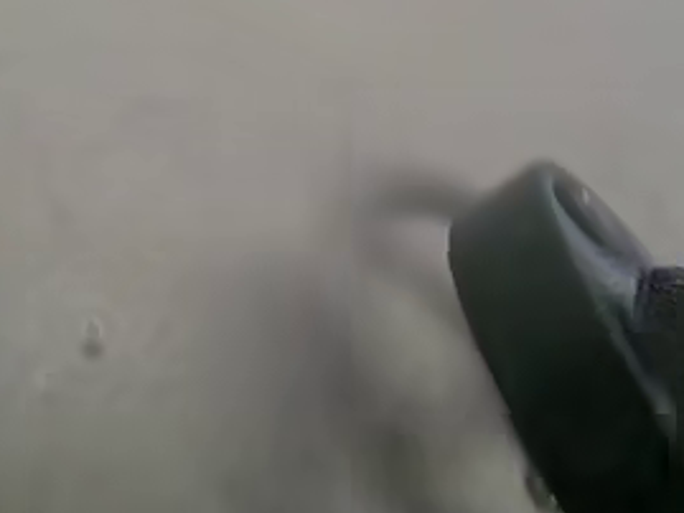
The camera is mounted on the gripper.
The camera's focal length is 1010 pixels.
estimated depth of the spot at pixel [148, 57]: 13.4 cm
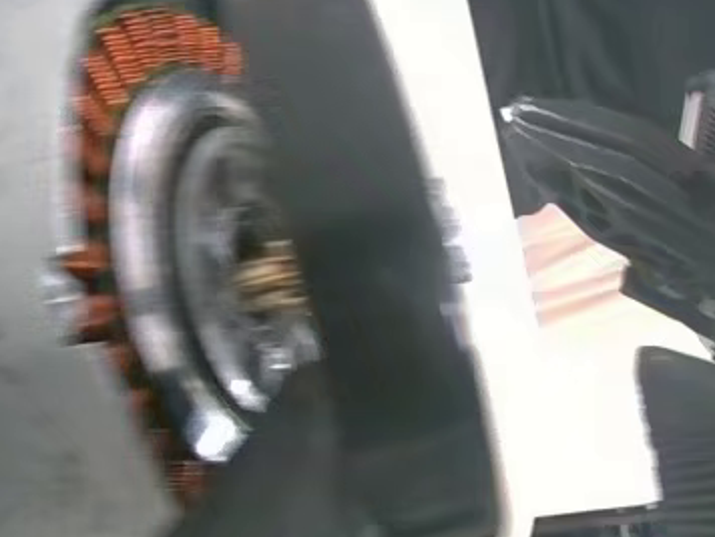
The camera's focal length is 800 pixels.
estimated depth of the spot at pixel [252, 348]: 11.3 cm
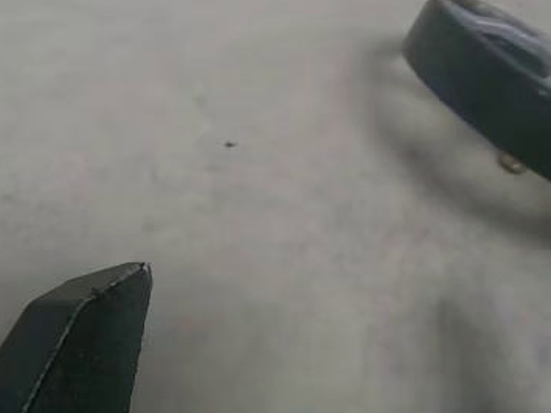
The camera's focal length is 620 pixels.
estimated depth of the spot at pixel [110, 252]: 11.0 cm
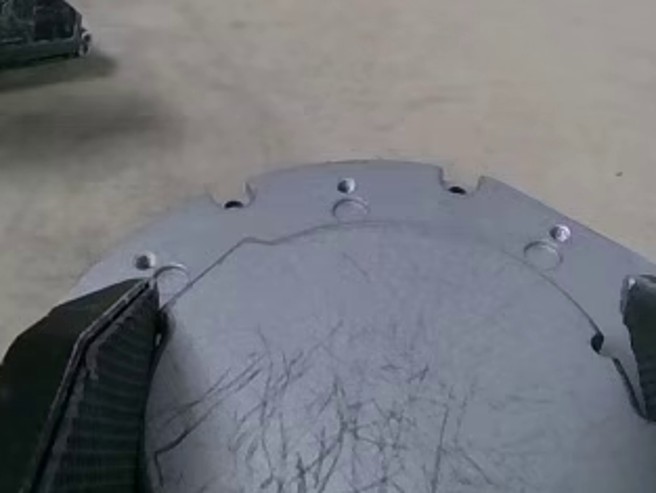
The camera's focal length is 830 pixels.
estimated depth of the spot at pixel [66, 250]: 14.3 cm
